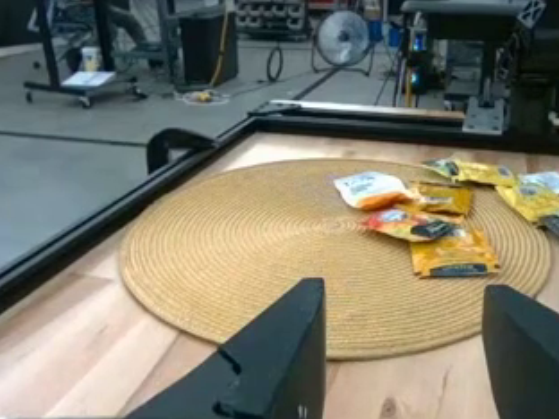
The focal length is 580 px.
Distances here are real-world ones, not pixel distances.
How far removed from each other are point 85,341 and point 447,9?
500 millimetres

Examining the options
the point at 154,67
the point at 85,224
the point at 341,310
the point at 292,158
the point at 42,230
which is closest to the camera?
the point at 341,310

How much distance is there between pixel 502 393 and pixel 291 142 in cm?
61.9

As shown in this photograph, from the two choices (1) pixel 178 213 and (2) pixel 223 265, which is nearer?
(2) pixel 223 265

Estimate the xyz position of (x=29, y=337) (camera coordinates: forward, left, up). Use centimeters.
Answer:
(38.5, 15.3, -8.0)

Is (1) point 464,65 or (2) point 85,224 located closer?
(2) point 85,224

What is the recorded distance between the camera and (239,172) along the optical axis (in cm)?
60.8

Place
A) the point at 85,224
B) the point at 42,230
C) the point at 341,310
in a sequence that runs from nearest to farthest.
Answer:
the point at 341,310 < the point at 85,224 < the point at 42,230

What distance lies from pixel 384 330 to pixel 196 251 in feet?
0.565

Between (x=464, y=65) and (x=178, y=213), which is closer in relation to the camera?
(x=178, y=213)

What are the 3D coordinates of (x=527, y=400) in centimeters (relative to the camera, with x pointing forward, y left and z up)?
(8.1, -3.7, -2.8)

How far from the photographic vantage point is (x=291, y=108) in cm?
77.0

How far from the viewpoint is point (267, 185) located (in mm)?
578

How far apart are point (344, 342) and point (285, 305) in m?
0.277

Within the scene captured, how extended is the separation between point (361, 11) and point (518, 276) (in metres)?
3.496

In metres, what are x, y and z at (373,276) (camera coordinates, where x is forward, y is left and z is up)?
(0.423, -0.070, -0.049)

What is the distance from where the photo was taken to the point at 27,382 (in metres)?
0.347

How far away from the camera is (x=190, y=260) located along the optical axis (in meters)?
0.456

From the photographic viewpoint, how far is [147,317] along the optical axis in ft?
1.299

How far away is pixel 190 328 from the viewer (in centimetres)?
38.1

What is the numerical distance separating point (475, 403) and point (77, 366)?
0.751ft

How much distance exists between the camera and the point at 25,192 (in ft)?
7.704

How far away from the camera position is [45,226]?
210.8 centimetres
